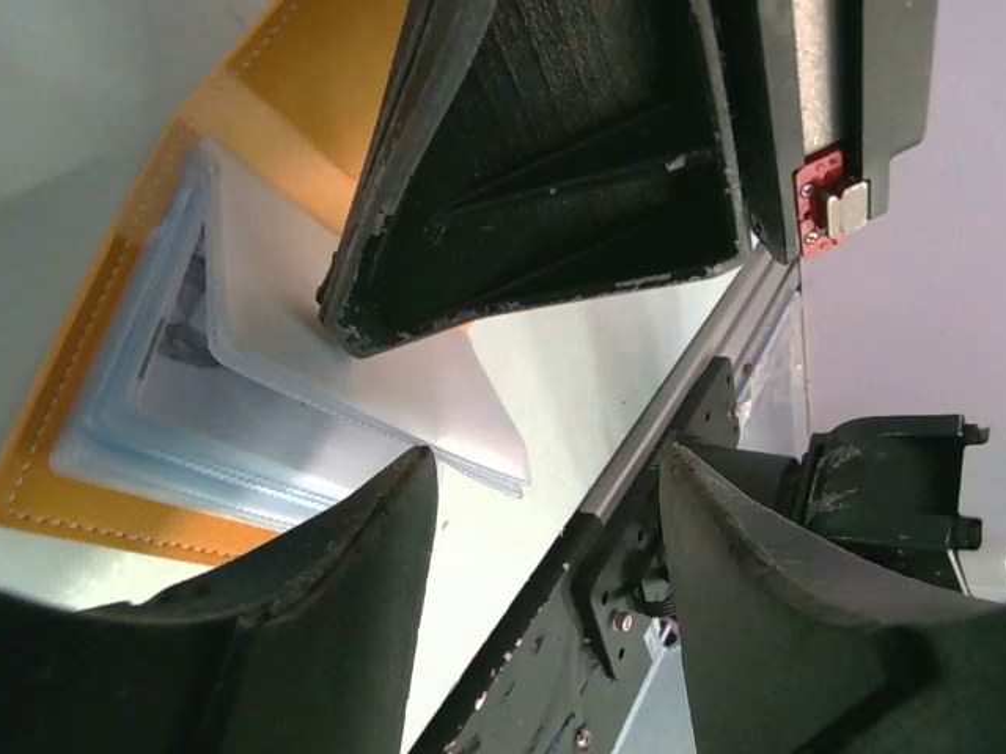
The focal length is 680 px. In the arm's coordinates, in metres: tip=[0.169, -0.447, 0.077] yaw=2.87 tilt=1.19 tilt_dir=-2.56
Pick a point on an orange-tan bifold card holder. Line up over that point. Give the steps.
Orange-tan bifold card holder: at (283, 106)
Going straight down, the gripper lands at: (344, 432)
Error right in the picture ≈ -0.015 m
Error up in the picture ≈ 0.082 m
Picture right, in the arm's axes = (cos(yaw), sin(yaw)) = (cos(2.87), sin(2.87)) = (-0.963, 0.268)
Picture up, in the arm's axes = (-sin(yaw), cos(yaw)) = (-0.268, -0.963)
Move = error right × picture right + error up × picture up = -0.015 × (-0.963, 0.268) + 0.082 × (-0.268, -0.963) = (-0.008, -0.083) m
Goal = tip + move = (0.169, -0.447) + (-0.008, -0.083) = (0.161, -0.530) m
Length of the move = √((-0.008)² + (-0.083)²) = 0.083 m
Lined up before the move (within 0.02 m)? 0.083 ≥ 0.02, so no
